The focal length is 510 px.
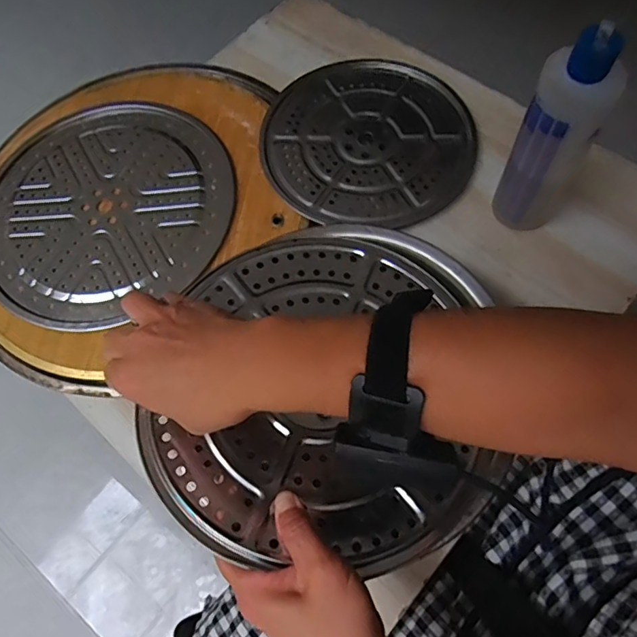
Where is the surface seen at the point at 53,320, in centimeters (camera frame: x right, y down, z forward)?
(-28.7, 0.2, 55.2)

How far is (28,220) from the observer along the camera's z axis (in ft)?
1.96

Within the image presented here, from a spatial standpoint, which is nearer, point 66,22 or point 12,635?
point 12,635

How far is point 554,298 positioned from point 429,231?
15.0cm

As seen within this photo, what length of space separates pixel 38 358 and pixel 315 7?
58.4 cm

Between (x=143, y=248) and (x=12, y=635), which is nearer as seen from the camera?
(x=143, y=248)

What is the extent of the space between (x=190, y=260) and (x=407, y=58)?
39.2 cm

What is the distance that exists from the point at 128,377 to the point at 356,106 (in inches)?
18.56

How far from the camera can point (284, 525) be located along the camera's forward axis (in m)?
0.33

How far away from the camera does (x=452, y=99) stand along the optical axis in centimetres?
62.5

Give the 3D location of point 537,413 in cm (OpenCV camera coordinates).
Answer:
(9.8, 4.2, 22.7)

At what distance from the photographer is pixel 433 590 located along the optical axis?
45.8 cm

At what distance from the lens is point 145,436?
0.36 m

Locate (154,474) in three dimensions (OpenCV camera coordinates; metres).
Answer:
(-0.112, 0.107, 0.348)

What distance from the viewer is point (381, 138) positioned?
0.61m

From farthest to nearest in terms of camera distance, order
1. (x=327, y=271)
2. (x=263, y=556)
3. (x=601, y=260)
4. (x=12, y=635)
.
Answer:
(x=12, y=635)
(x=601, y=260)
(x=327, y=271)
(x=263, y=556)

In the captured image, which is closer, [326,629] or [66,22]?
[326,629]

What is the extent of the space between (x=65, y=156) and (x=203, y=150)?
176 millimetres

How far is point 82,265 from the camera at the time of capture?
0.57 meters

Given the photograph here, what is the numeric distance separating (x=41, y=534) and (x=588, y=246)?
1.11 meters

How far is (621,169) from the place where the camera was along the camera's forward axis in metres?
0.57

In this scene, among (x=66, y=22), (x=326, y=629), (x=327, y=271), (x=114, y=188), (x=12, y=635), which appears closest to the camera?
(x=326, y=629)

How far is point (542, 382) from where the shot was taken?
0.730ft
